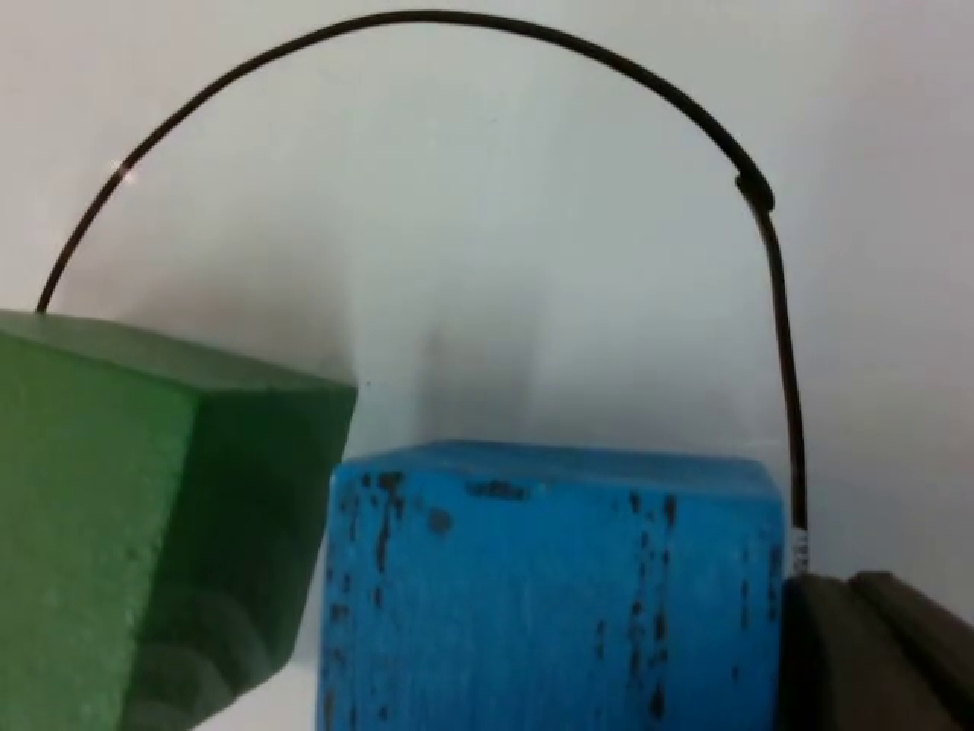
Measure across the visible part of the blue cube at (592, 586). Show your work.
Physical size: about 4.8 cm
Edge pixels: (324, 586), (783, 586)
Size in the image = 783 - 324 = 459 px
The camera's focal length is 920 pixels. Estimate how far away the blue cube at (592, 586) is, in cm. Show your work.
Depth = focal length * physical size / size in the image = 920 * 4.8 / 459 = 9.6 cm
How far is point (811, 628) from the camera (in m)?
0.106
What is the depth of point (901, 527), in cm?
13.6
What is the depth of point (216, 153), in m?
0.165
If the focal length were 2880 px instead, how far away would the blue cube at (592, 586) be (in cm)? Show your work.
Depth = focal length * physical size / size in the image = 2880 * 4.8 / 459 = 30.1 cm
